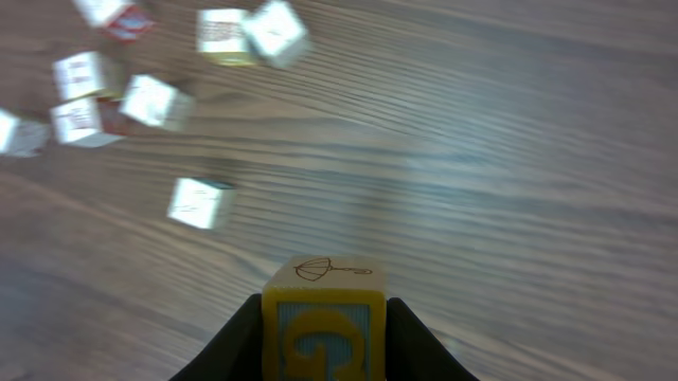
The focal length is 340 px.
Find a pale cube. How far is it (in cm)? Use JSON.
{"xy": [201, 204], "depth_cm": 24.3}
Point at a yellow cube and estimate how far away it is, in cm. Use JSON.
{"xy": [323, 297], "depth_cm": 8.2}
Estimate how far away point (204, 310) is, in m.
0.275
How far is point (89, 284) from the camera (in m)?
0.291
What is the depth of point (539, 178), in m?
0.238
